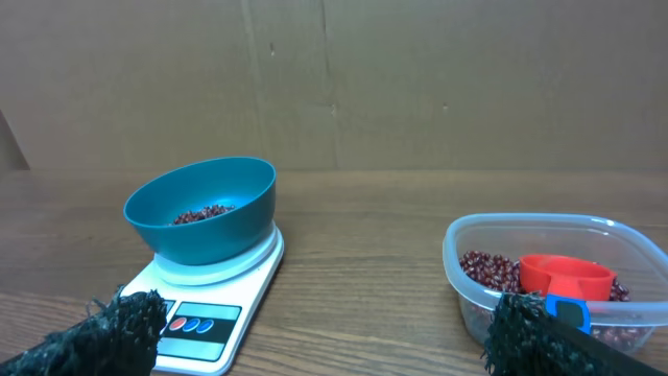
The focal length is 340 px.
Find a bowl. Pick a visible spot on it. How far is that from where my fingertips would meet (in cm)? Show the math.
Where the fingertips would meet: at (330, 311), depth ≈ 9.5 cm
Bowl: at (233, 181), depth ≈ 46.0 cm
Ahead = object depth - fingertip depth = 46.0 - 9.5 = 36.5 cm
Right of the fingertips ≈ -13.3 cm
Down from the fingertips ≈ -4.2 cm
Total distance = sqrt(ahead^2 + right^2 + down^2) = sqrt(36.5^2 + (-13.3)^2 + (-4.2)^2) = 39.1 cm
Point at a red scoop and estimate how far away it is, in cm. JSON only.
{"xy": [562, 276], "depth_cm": 25.5}
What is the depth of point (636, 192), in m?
0.467
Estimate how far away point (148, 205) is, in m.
0.403
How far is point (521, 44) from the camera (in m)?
0.496
